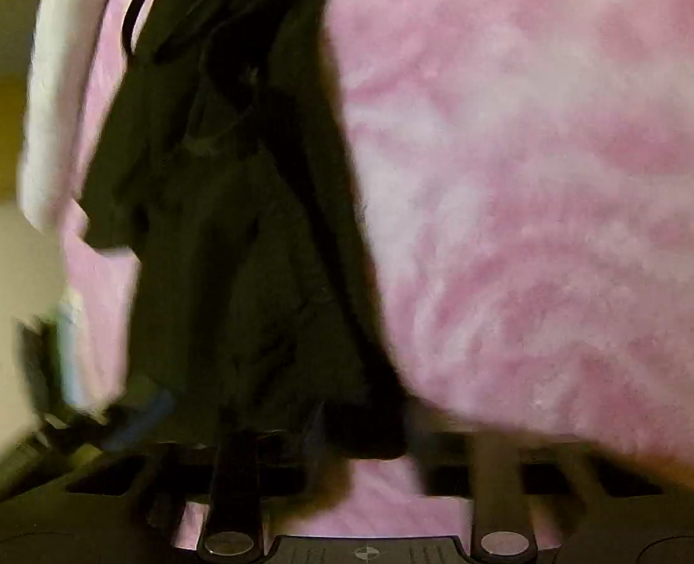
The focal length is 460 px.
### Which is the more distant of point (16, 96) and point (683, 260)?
point (16, 96)

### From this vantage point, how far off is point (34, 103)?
approx. 777mm

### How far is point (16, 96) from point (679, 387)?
approx. 3013mm

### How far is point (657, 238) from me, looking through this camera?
approx. 88mm

